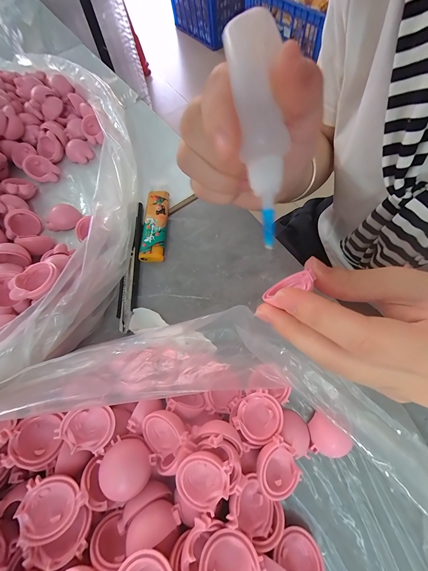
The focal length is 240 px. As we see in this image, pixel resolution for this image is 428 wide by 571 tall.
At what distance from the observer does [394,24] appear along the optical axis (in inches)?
6.36

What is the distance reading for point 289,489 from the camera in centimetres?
14.3

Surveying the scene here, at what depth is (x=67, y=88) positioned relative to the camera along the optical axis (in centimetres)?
30.2

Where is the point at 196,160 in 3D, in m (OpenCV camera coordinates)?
(-0.010, -0.068, 0.131)

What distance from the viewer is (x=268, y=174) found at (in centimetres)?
11.1

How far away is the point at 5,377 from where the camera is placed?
0.15 m

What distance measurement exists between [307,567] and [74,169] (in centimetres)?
39.8

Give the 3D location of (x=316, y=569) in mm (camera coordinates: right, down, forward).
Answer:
(58, 160, 135)

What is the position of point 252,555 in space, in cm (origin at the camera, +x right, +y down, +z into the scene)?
(1.9, 13.7, 12.1)

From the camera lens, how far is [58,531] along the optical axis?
0.423ft

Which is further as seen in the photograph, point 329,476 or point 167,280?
point 167,280

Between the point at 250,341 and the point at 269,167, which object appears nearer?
the point at 269,167

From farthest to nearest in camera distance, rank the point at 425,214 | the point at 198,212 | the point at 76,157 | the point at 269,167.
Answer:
the point at 76,157 → the point at 198,212 → the point at 425,214 → the point at 269,167

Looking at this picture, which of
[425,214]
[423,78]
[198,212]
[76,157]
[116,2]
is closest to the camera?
[423,78]

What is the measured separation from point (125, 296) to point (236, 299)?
9.9 centimetres

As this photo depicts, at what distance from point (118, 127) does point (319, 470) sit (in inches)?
14.87

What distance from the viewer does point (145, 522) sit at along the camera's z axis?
0.13 meters

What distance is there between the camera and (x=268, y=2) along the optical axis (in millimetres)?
1267

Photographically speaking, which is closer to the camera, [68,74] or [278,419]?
[278,419]

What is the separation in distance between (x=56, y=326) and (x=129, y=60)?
1.77 metres

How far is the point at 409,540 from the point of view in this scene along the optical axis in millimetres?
142

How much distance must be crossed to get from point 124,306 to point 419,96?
0.26m

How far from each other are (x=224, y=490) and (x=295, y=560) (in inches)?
2.66
